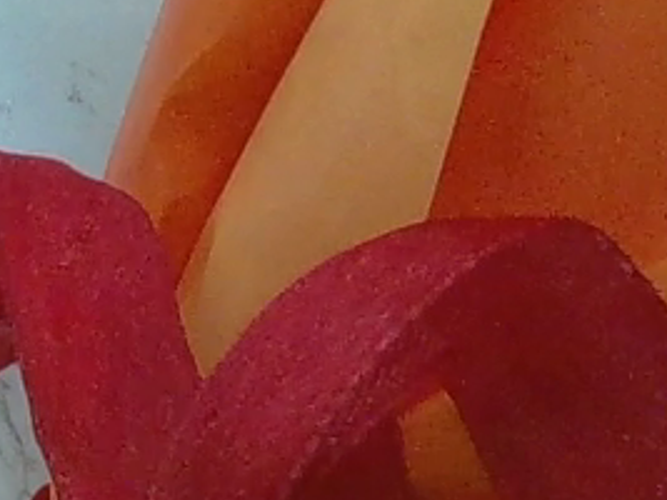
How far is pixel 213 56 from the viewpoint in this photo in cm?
11.7

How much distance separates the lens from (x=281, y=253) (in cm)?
10.2

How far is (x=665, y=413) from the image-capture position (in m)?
0.093

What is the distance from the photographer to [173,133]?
0.395ft

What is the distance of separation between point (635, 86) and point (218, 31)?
0.047 m

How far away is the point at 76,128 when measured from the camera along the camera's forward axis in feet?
0.548

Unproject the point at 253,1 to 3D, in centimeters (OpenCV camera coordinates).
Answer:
(-0.9, -2.9, 11.5)

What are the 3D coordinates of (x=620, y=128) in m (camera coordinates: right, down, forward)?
(0.030, -0.013, 0.111)

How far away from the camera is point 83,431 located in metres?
0.075

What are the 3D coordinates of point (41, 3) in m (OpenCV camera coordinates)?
(-0.052, -0.044, 0.169)

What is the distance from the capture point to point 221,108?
4.70 inches

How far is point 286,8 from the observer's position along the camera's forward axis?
11.6cm

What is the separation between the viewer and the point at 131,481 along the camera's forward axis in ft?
0.243
